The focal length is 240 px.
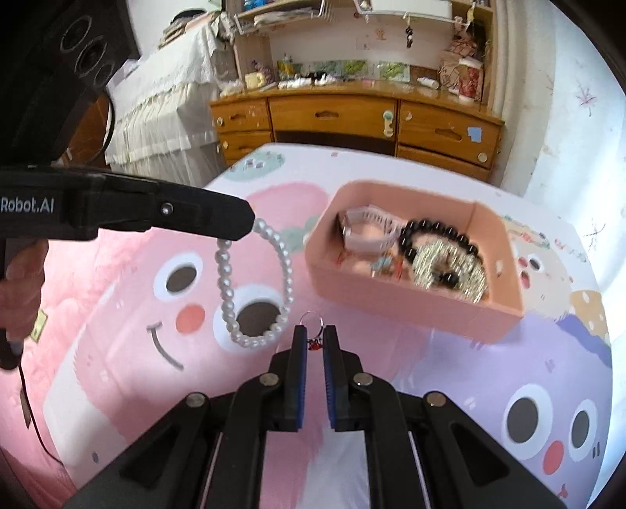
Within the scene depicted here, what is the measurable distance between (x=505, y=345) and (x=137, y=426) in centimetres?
32.9

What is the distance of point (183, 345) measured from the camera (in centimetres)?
18.4

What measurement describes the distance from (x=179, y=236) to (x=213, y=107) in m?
0.934

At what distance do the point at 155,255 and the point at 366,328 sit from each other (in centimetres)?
27.5

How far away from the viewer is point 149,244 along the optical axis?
285 millimetres

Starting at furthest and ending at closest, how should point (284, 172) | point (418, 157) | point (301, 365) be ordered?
point (418, 157)
point (284, 172)
point (301, 365)

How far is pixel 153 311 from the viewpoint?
0.210m

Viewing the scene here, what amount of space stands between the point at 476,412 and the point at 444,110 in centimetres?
75.5

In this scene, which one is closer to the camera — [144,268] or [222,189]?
[144,268]

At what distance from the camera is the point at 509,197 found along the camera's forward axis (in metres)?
0.286

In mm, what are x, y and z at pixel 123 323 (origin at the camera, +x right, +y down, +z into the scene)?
(-215, 60, 202)

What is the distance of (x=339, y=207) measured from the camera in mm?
233

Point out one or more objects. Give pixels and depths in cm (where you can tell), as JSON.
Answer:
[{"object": "wooden dresser", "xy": [352, 118], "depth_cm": 68.3}, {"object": "pink box", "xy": [411, 313], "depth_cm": 17.0}, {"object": "black bead bracelet", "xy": [430, 239]}, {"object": "small red stone", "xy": [315, 346]}]

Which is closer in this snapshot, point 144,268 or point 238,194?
point 144,268

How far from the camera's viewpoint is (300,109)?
0.730 meters

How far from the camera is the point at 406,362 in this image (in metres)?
0.160

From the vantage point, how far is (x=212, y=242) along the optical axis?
26.8 cm

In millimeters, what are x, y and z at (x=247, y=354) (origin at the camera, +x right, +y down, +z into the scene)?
(-53, 68, 176)
